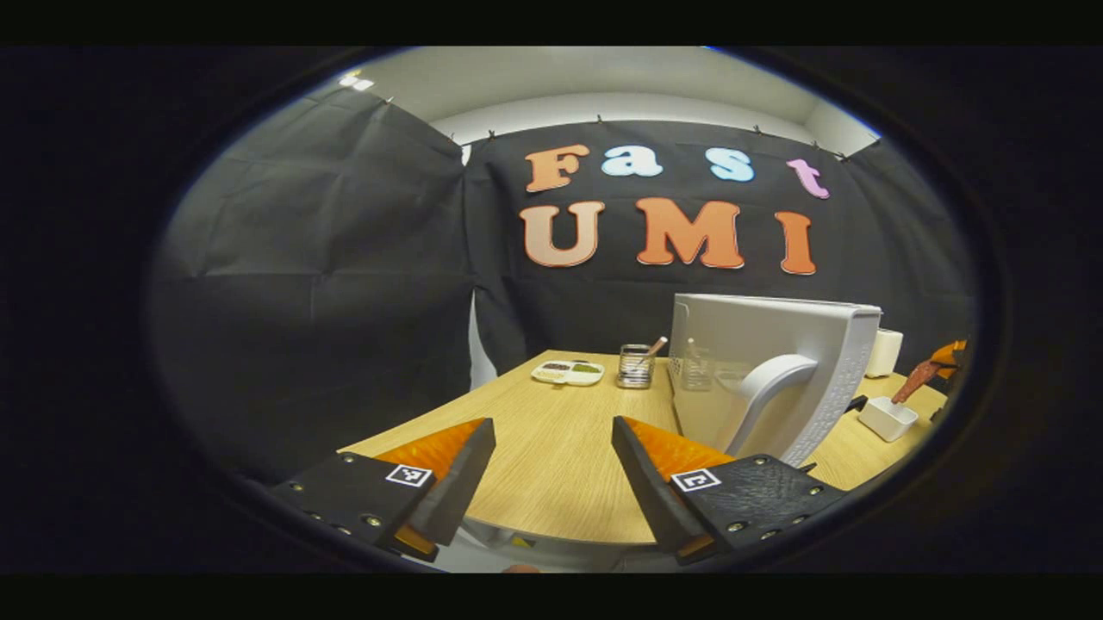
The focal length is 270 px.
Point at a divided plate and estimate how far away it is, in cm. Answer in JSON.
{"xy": [567, 372], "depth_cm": 68.8}
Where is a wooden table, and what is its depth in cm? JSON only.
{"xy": [551, 491], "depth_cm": 25.6}
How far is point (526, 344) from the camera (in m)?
1.18
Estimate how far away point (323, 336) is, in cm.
56.3
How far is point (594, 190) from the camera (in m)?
0.95
